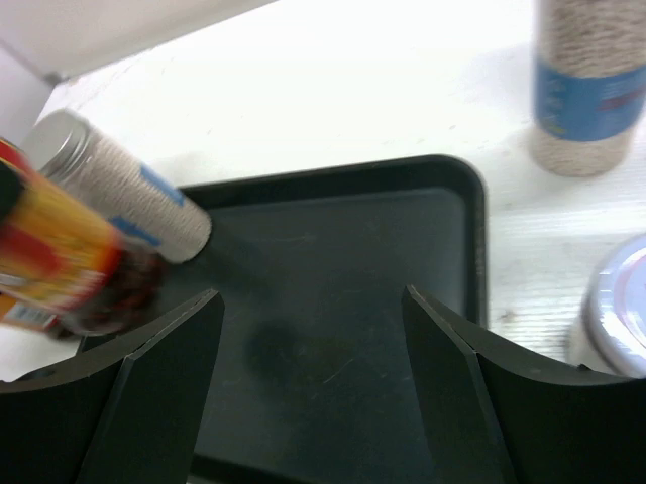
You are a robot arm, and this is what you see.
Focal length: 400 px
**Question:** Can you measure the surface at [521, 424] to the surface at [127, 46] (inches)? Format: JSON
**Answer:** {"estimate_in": 30.7}

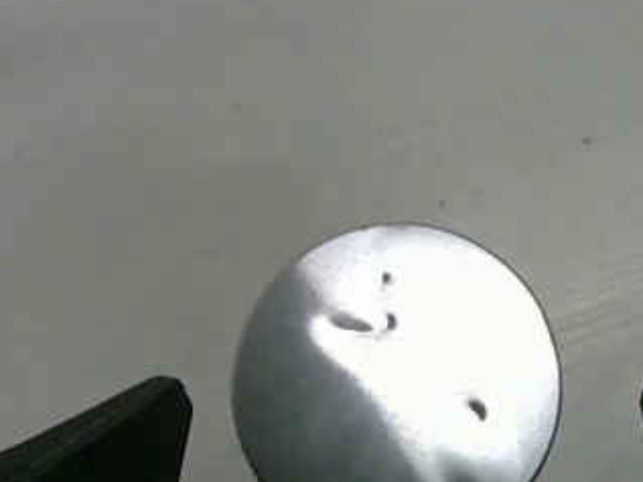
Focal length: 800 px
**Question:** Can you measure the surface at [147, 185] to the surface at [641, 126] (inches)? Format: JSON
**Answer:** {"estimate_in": 7.5}

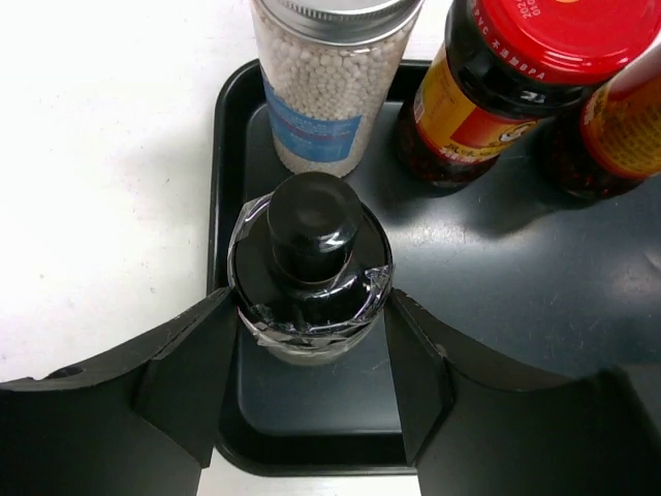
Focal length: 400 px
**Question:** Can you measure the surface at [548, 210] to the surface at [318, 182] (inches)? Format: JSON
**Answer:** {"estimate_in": 8.4}

